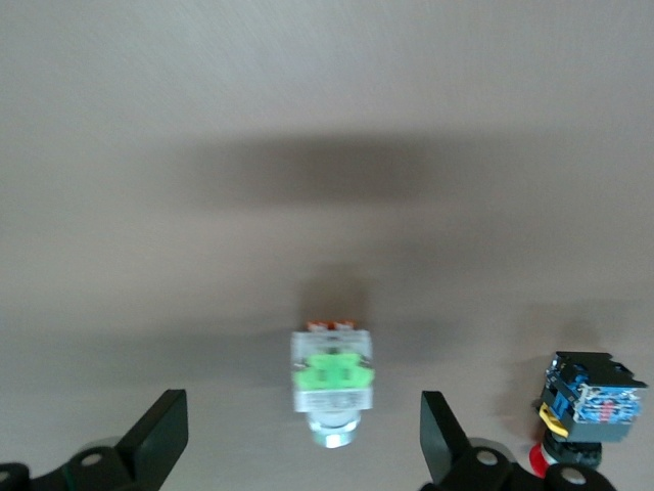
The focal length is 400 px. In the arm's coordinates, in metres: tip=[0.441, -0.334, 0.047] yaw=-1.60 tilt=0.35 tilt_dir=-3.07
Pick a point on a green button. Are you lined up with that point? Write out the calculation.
Green button: at (332, 381)
Spot straight below the gripper: (306, 320)
Error right in the picture ≈ 0.012 m
Error up in the picture ≈ -0.017 m
Picture right, in the arm's axes = (cos(yaw), sin(yaw)) = (cos(-1.60), sin(-1.60)) = (-0.029, -1.000)
Picture up, in the arm's axes = (-sin(yaw), cos(yaw)) = (1.000, -0.029)
Move = error right · picture right + error up · picture up = 0.012 · (-0.029, -1.000) + (-0.017) · (1.000, -0.029) = (-0.017, -0.012) m
New position = tip + move = (0.441, -0.334) + (-0.017, -0.012) = (0.424, -0.346) m
Distance to move = √((-0.017)² + (-0.012)²) = 0.021 m
Lined up (within 0.02 m)? 0.021 ≥ 0.02, so no
